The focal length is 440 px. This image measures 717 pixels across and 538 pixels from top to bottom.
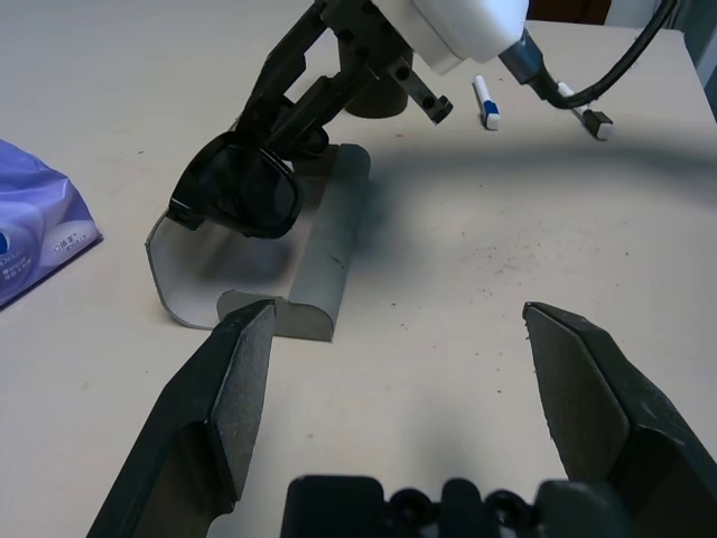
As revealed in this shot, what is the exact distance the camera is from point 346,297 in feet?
0.76

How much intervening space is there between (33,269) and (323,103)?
17.8cm

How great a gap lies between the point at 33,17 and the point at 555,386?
2.936ft

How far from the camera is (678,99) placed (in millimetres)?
411

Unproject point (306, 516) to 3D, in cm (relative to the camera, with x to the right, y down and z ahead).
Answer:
(-0.7, 3.1, 5.5)

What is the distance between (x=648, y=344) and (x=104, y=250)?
29.9cm

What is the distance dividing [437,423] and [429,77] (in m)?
0.39

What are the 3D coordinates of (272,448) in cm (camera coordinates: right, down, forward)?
(-3.4, 7.0, 17.3)

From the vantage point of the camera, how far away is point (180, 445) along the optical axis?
7.2cm

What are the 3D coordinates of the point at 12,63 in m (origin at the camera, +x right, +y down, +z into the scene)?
(-0.408, -0.245, 0.516)

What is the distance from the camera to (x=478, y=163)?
1.088 feet

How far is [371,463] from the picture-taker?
168mm

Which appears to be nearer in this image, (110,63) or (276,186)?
(276,186)

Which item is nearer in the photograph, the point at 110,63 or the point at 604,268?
the point at 604,268

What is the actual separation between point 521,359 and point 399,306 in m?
0.06

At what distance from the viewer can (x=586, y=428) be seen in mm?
86

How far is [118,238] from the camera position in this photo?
273mm

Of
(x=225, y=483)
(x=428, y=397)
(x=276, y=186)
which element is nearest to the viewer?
(x=225, y=483)

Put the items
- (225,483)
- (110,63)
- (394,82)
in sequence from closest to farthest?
(225,483), (394,82), (110,63)

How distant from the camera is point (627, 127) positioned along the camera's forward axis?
0.37 m

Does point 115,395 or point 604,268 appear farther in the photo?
point 604,268

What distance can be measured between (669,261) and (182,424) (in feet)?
0.89

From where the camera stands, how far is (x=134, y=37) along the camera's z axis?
589mm
